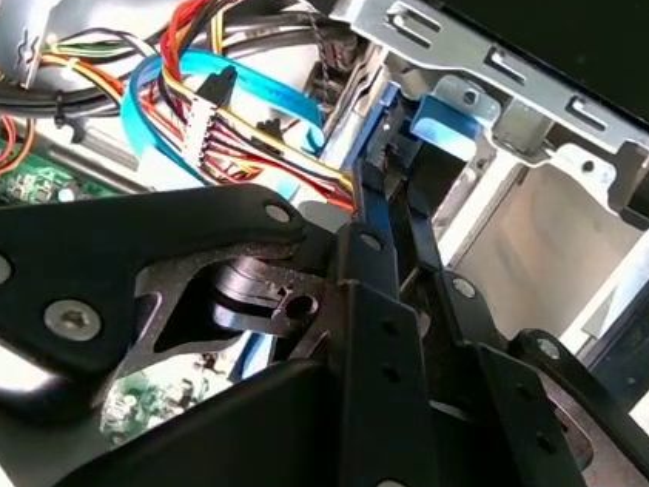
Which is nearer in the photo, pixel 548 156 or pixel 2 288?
pixel 2 288

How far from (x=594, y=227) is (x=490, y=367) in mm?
122

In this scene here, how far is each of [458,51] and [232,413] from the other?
95mm

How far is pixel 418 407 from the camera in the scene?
8.0cm

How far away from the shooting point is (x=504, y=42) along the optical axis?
0.428 ft

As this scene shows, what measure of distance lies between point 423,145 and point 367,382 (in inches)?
3.64

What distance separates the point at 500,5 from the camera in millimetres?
124

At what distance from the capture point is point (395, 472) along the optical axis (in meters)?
0.068

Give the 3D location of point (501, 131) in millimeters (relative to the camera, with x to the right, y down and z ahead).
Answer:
(46, -29, 158)

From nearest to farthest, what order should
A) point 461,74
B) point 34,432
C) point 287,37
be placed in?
point 34,432 → point 461,74 → point 287,37

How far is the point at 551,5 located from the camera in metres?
0.124

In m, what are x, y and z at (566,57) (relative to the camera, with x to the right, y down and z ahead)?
(0.051, -0.039, 0.128)

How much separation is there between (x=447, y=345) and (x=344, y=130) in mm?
76

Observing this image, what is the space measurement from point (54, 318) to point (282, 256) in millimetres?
47

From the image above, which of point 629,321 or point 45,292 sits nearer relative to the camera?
point 45,292

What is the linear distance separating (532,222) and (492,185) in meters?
0.114

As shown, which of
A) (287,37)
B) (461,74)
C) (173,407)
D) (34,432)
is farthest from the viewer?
(173,407)

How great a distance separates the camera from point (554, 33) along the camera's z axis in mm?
126

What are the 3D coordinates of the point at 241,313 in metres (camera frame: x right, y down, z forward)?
(-0.015, 0.013, 0.109)

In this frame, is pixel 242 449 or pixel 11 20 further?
pixel 11 20

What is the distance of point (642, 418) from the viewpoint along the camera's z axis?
378 millimetres

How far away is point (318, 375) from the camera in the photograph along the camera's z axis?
0.285 feet

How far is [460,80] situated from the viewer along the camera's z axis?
0.477ft
